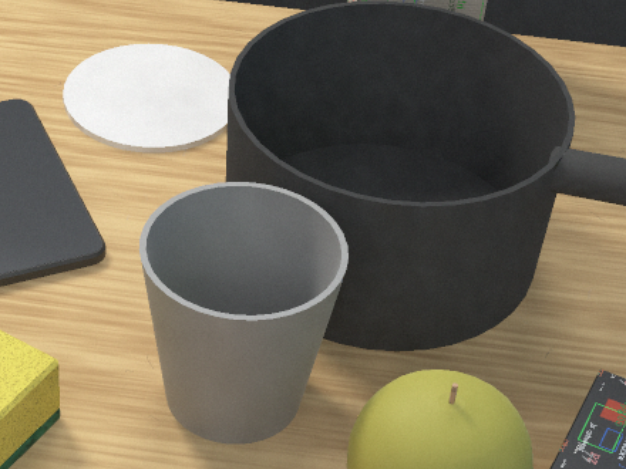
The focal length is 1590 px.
Which has the larger distance to the camera, the coaster @ x=148, y=98 or the cup @ x=239, y=275?
coaster

If I'm looking through this camera, how far away is the spot at x=446, y=300, in inches? Number only.
30.1

What distance is the phone @ x=7, y=193 from the camera at, in inches? Number only.
32.9

